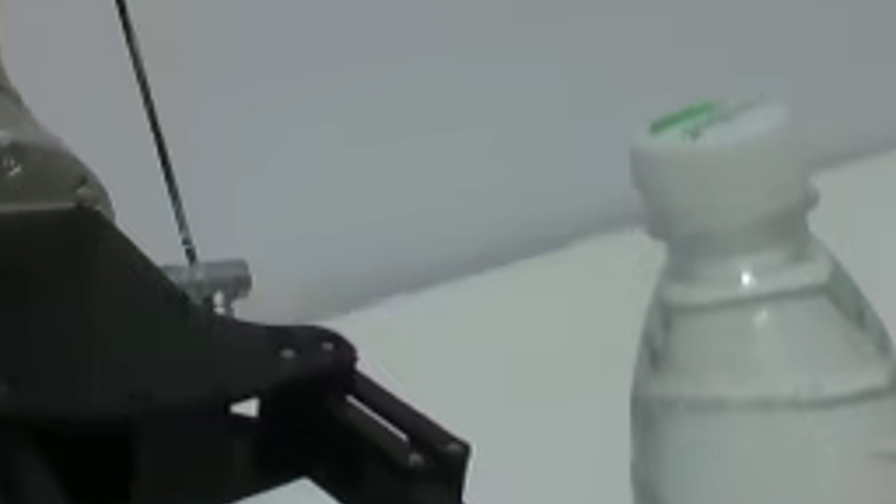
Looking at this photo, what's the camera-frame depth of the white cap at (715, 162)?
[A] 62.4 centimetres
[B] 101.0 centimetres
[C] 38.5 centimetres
C
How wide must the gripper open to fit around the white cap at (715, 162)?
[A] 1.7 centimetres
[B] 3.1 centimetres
B
